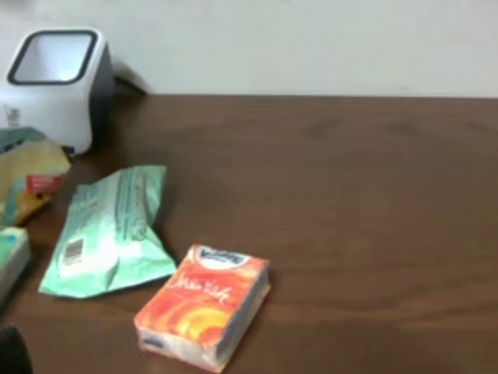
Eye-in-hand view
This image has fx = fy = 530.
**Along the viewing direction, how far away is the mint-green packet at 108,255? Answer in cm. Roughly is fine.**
33 centimeters

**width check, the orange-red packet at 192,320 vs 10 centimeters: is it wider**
no

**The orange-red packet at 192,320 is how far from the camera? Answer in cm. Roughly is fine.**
28 centimeters

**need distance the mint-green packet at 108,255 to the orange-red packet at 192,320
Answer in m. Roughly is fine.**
0.08 meters

